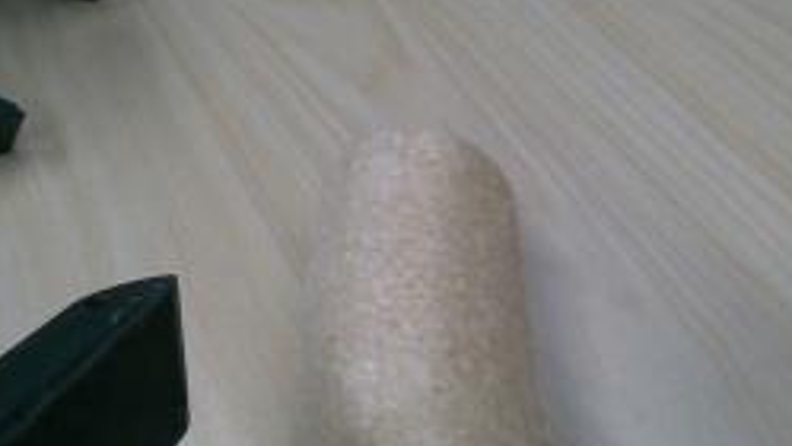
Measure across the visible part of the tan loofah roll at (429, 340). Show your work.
Physical size: about 4.2 cm
Edge pixels: (310, 340), (529, 340)
Size in pixels = 529 - 310 = 219 px
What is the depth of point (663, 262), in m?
0.18
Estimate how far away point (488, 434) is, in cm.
11.4
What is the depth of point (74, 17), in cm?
26.6
